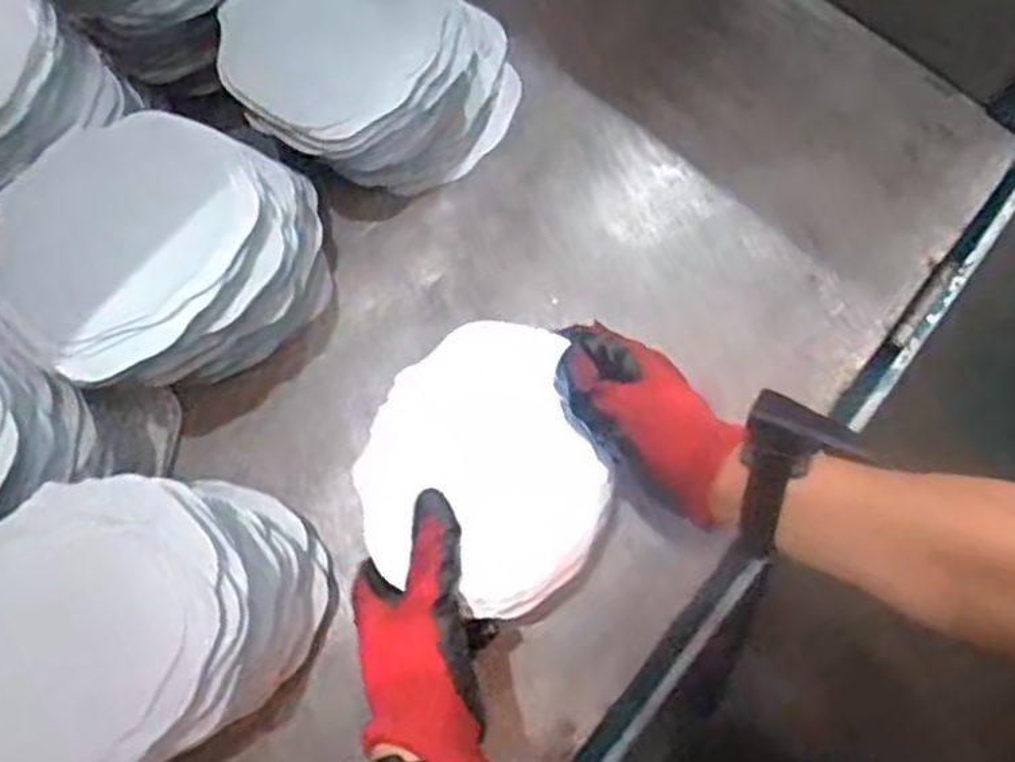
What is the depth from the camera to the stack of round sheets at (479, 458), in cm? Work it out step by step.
Edges: (482, 321), (482, 618)
Real size across the line of sight ≈ 17.5 cm
Size in pixels = 618 - 321 = 297 px
Focal length ≈ 880 px
Distance = focal length × real size / size in pixels = 880 × 17.5 / 297 = 51.9 cm
